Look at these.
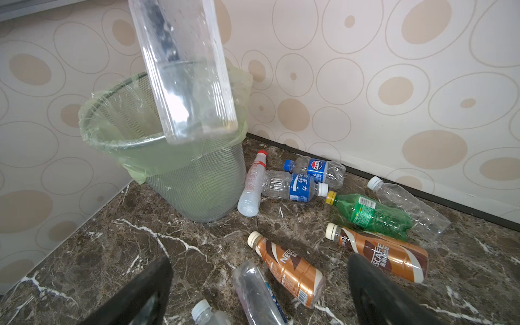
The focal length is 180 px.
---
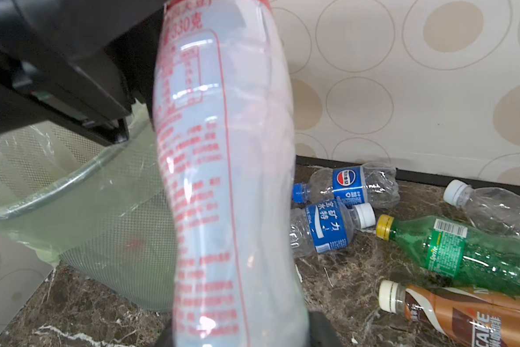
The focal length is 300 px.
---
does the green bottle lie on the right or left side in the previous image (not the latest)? right
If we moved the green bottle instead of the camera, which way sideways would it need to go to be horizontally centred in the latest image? left
